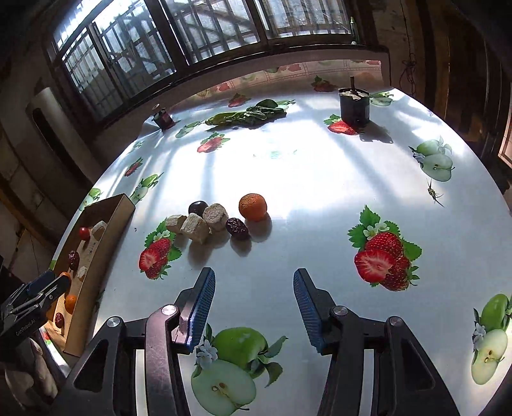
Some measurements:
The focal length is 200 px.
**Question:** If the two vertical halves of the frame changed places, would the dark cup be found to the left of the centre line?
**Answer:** yes

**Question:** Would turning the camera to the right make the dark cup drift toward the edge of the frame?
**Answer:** no

